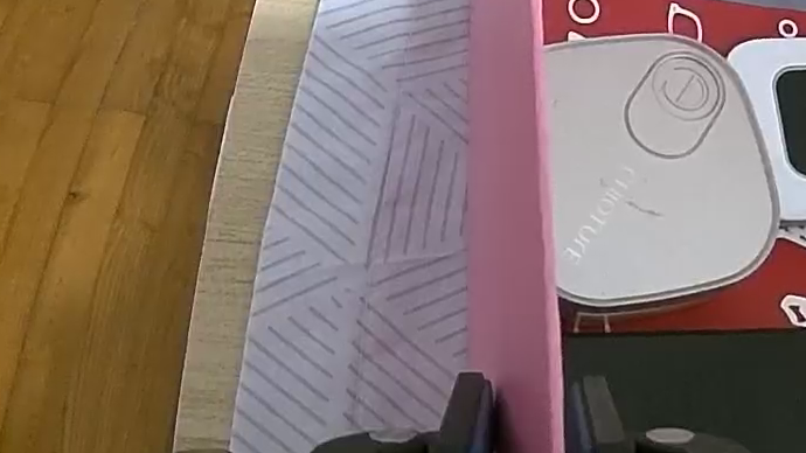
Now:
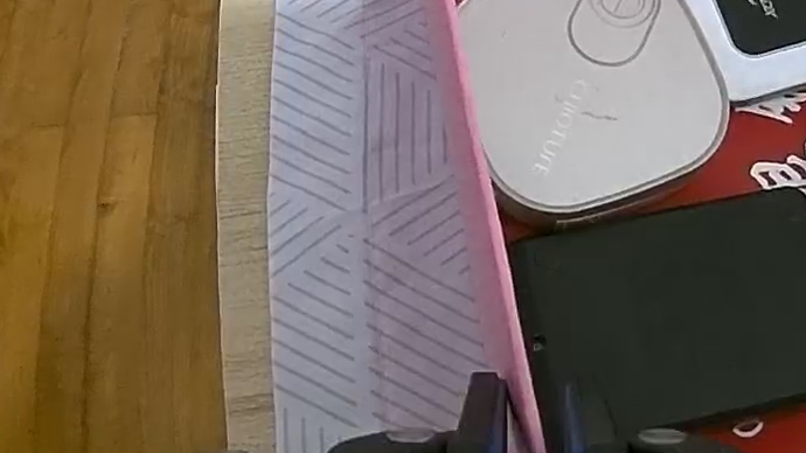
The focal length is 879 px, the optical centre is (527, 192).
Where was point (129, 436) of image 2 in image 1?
[50, 432]
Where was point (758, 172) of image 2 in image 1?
[789, 305]
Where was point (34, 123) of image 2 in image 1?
[22, 95]
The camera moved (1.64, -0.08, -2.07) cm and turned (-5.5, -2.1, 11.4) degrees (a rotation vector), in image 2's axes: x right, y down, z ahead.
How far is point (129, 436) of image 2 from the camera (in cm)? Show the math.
Same point in image 1: (50, 432)
Lens distortion: too large to triangulate
Depth ≈ 91.7 cm
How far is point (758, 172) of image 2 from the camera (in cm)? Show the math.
Same point in image 1: (789, 305)
Lens distortion: too large to triangulate
Depth ≈ 26.1 cm
